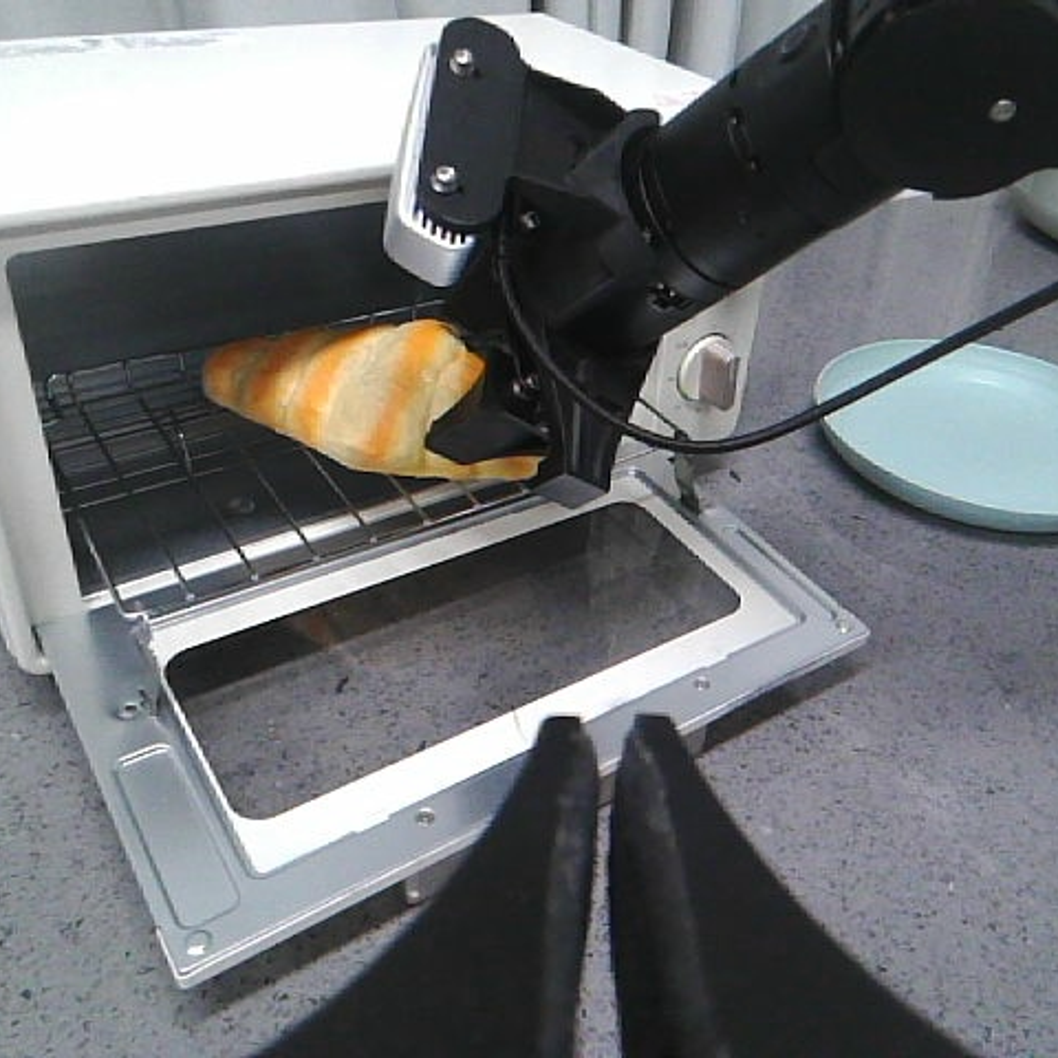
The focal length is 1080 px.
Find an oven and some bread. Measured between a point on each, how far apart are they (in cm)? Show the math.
Oven: pixel (309, 660), depth ~ 45.5 cm
Bread: pixel (358, 395), depth ~ 43.8 cm
Gap across the image ~ 11.2 cm
Depth gap = 45.5 - 43.8 = 1.7 cm
Distance = sqrt(gap across the image**2 + depth gap**2) = sqrt(11.2**2 + 1.7**2) = 11.3 cm
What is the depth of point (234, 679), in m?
0.443
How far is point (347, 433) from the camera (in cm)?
43.9
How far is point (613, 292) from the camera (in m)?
0.347
